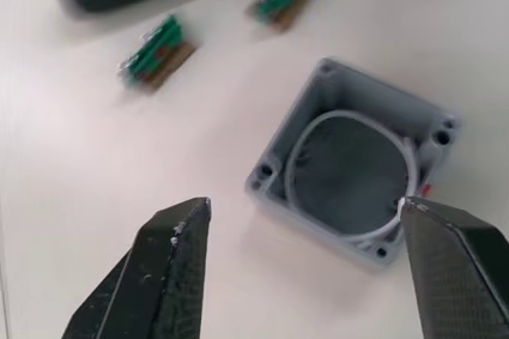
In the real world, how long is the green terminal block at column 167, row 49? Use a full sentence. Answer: The real-world length of the green terminal block at column 167, row 49 comes to approximately 1.7 in.
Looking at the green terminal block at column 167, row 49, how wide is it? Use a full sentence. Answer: The green terminal block at column 167, row 49 is roughly 0.9 in across.
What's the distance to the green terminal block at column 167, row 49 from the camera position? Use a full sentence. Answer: The green terminal block at column 167, row 49 has a depth from the camera of 10.8 in.
